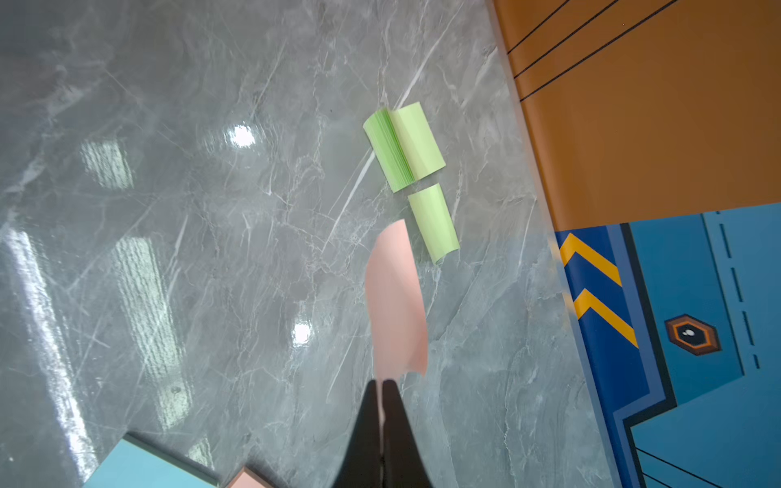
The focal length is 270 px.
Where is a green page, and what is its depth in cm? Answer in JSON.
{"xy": [427, 202], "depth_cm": 31.2}
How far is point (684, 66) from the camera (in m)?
0.276
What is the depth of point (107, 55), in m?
0.215
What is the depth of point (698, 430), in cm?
34.4
